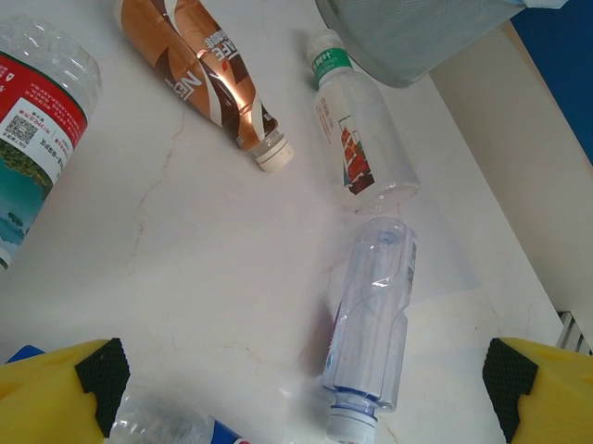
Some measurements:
Query: Estimate how far from the lens the point at x=335, y=288 is. Report lengths in cm.
Result: 32.3 centimeters
Query: Of the point at x=220, y=198 and the point at x=412, y=47, which lies nearer to the camera?
Result: The point at x=220, y=198
Query: hey which is further back, the point at x=24, y=261 or the point at x=435, y=226
Result: The point at x=435, y=226
